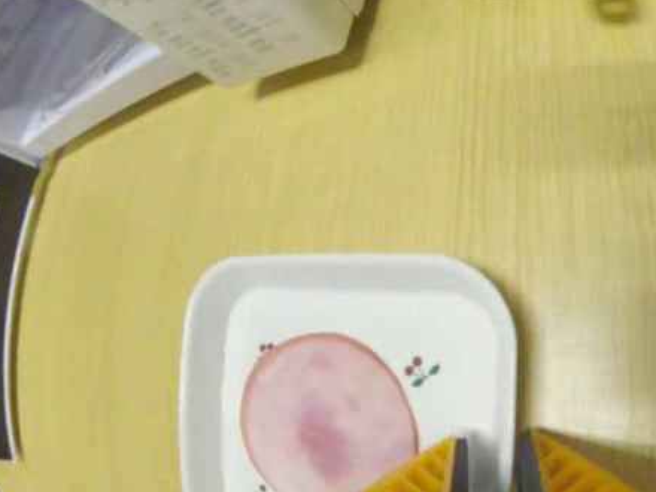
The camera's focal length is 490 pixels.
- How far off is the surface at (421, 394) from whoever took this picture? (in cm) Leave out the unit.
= 15
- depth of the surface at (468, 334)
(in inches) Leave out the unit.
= 6
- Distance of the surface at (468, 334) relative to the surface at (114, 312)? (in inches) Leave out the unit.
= 10
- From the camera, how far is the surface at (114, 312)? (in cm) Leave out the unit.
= 30
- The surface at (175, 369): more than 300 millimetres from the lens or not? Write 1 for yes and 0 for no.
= 0
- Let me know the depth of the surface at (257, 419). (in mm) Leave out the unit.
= 190
